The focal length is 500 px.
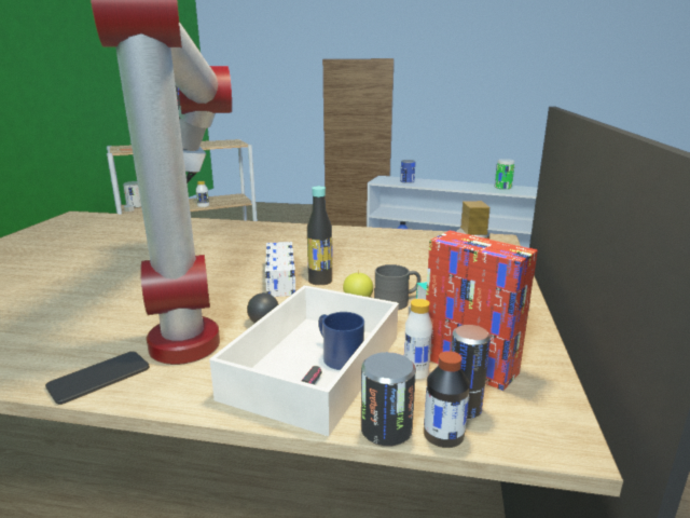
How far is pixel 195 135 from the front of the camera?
1100mm

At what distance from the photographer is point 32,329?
0.99 m

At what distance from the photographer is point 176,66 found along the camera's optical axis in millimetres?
827

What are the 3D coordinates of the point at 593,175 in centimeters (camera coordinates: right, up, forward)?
(48.5, 16.3, 97.3)

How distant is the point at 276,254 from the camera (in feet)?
3.98

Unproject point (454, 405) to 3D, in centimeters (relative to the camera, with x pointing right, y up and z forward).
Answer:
(14.5, -19.3, 65.8)

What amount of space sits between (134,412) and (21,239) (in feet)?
3.49

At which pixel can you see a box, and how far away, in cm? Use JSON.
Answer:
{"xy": [279, 269], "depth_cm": 112.0}

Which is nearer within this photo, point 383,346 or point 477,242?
point 477,242

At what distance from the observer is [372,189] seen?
260.8 cm

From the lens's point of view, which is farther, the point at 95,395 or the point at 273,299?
the point at 273,299

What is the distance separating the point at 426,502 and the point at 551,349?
3.509 ft

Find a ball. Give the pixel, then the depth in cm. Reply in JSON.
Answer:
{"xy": [261, 305], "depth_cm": 97.4}

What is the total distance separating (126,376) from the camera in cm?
83.4

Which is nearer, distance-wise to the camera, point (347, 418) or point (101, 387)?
point (347, 418)

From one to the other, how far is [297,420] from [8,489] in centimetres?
168.2

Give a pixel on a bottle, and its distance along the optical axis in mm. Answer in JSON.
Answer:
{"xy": [418, 337], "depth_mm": 807}

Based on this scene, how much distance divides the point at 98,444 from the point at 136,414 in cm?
152.5

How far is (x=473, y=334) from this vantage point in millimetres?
707

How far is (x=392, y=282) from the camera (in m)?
1.05
